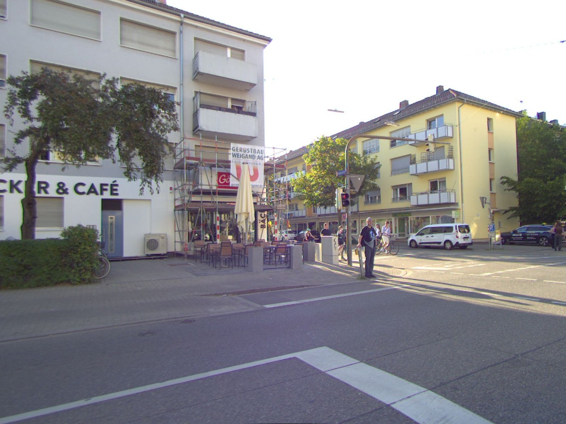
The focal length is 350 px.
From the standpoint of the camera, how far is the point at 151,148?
9495 mm

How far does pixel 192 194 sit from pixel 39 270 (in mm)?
9617

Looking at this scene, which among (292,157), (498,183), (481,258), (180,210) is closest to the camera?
(481,258)

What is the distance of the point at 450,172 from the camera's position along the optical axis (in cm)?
3003

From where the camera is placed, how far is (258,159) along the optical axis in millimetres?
17547

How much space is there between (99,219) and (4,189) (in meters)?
3.60

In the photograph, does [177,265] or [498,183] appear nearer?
[177,265]

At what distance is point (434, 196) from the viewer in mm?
30230

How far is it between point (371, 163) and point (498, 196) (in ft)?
41.2

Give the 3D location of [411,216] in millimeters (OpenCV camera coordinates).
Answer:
(12785, 374, 34213)

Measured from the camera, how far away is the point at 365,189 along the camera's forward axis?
130 ft

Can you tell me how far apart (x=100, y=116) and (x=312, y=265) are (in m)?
8.27

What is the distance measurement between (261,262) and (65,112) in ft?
26.4

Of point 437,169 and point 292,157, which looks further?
point 292,157

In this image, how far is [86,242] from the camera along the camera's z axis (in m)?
9.63

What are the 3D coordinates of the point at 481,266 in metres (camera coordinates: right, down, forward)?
(6.91, 1.83, 11.92)

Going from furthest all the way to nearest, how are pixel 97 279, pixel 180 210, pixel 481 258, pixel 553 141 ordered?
pixel 553 141 → pixel 180 210 → pixel 481 258 → pixel 97 279

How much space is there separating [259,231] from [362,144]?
24.3 meters

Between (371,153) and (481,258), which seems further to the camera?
(371,153)

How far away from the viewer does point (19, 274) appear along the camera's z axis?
910 centimetres

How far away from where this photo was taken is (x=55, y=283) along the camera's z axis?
9320mm

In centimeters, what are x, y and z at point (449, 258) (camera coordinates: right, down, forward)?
(746, 199, 1544)

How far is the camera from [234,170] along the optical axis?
16872 mm
